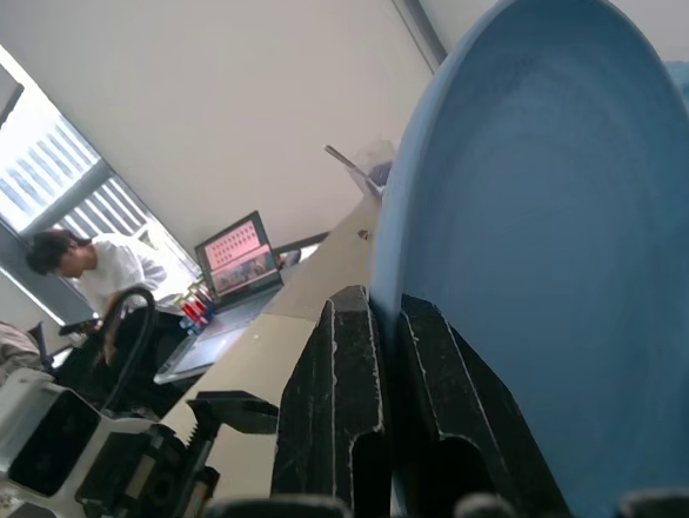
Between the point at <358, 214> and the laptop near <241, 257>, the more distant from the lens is the laptop near <241, 257>.
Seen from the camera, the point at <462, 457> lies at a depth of 6 cm.
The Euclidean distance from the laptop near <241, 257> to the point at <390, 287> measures 116 cm.
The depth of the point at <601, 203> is 17 cm.
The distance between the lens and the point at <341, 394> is 6 cm.
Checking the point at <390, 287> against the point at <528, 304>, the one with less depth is the point at <390, 287>.
